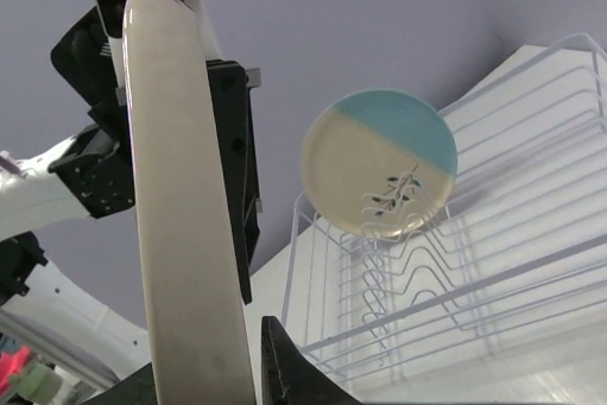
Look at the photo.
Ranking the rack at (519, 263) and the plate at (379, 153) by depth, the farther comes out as the plate.
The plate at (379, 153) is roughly 20.1 centimeters across.
